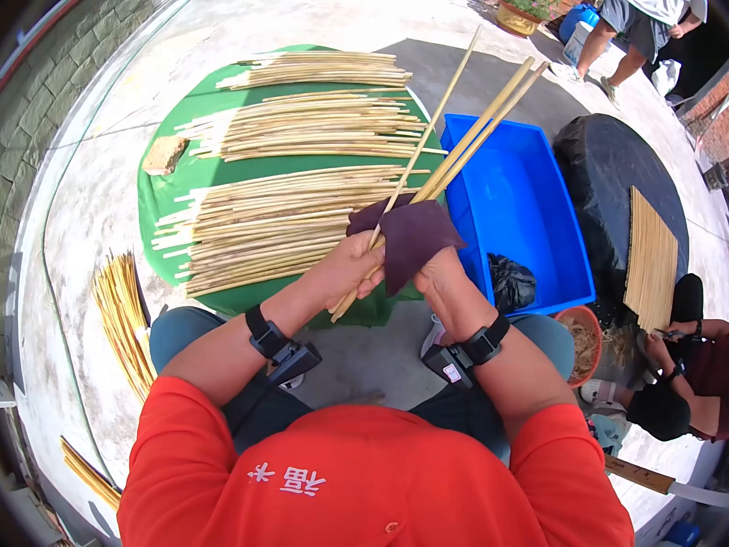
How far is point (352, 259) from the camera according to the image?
1.074ft

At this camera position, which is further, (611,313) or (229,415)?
(611,313)

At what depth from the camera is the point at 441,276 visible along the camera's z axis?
305 mm

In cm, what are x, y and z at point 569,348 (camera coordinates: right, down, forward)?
(29.5, 11.0, 31.4)

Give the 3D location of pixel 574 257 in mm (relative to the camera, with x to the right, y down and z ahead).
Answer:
(654, -49, 697)

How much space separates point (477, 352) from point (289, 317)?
0.712 feet

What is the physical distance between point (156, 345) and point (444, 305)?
0.392 m

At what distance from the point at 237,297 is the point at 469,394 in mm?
493

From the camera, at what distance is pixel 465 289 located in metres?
0.302

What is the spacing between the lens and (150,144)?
0.614 meters

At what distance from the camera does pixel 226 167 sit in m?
0.612

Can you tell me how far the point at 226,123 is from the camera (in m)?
0.612

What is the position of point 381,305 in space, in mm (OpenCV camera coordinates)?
(42, 81, 716)

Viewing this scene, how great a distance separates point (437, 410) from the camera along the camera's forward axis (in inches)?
14.76

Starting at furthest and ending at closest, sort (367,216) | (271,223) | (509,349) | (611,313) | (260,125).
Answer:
1. (611,313)
2. (260,125)
3. (271,223)
4. (367,216)
5. (509,349)

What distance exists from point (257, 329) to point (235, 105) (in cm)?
72.4

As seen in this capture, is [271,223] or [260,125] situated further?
[260,125]

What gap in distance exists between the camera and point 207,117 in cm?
63.5

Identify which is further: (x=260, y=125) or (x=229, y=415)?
(x=260, y=125)

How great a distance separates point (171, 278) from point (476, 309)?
2.077ft

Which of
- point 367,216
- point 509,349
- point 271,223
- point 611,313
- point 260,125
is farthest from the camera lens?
point 611,313

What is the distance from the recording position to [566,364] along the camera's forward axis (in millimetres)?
305

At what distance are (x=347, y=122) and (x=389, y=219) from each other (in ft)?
1.516
